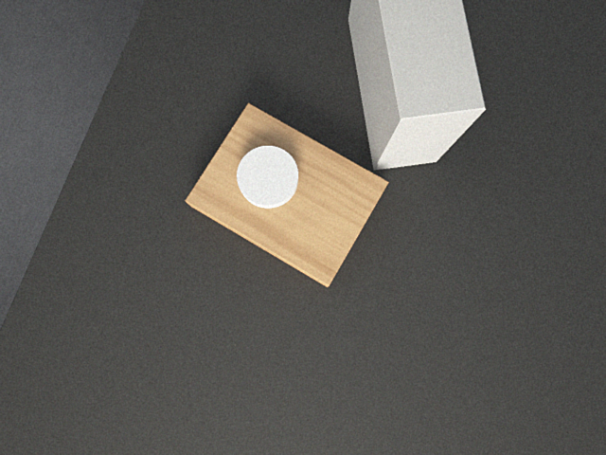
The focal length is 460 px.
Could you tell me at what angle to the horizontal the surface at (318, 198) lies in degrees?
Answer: About 0°.
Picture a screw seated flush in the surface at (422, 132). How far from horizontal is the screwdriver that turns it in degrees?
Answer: About 0°.
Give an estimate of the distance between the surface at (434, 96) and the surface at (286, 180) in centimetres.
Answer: About 11.5 centimetres.
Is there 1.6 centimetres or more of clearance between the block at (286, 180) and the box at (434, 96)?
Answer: No.
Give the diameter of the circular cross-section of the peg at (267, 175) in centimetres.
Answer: About 4.4 centimetres.
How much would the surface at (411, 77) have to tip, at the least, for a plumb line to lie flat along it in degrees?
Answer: About 90°.
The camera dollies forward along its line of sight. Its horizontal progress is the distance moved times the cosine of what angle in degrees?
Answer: About 81°.
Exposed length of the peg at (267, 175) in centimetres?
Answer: About 0.9 centimetres.
